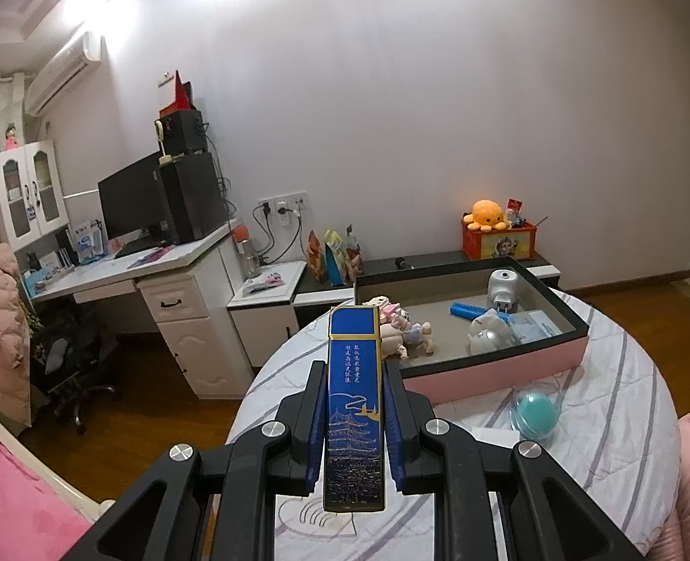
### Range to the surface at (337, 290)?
130.3 centimeters

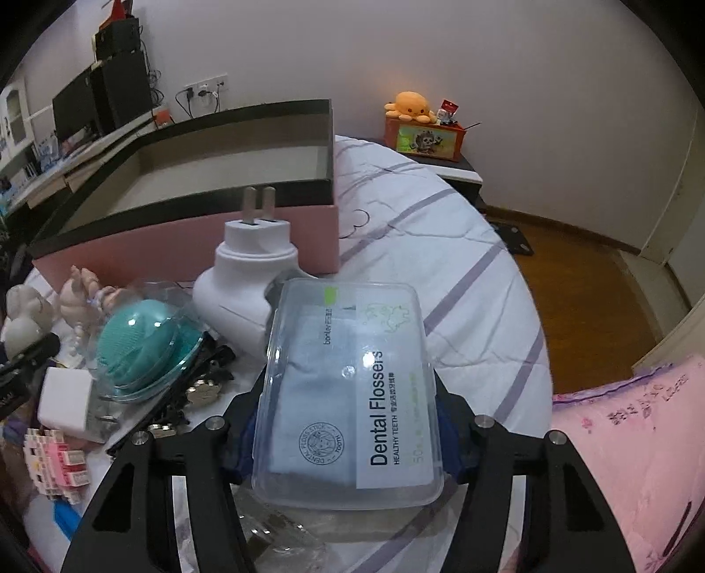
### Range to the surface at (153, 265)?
13.9 centimeters

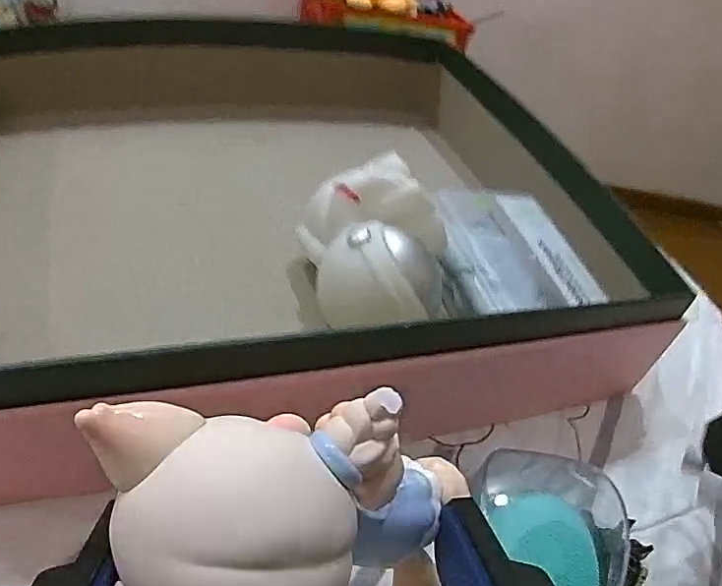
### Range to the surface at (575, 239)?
26.8 centimeters

